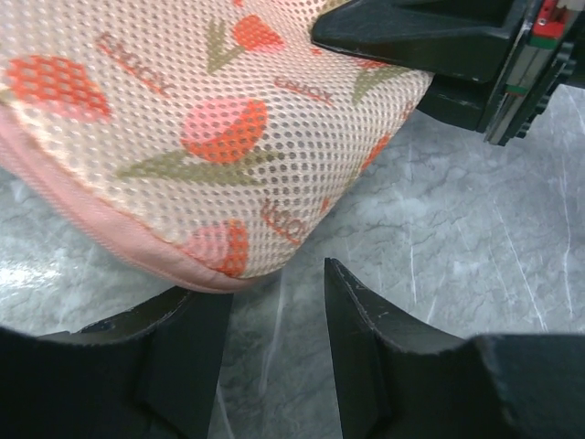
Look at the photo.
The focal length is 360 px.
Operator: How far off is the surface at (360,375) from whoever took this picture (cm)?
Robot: Roughly 7.3 centimetres from the viewpoint.
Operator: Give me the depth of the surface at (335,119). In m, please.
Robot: Maybe 0.123 metres.
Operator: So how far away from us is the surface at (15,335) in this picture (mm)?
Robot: 39 millimetres, roughly.
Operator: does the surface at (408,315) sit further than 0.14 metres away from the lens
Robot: nope
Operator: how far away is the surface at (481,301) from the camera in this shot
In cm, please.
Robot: It's roughly 21.1 centimetres from the lens.
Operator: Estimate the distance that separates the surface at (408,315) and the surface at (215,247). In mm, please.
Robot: 52 millimetres or so.
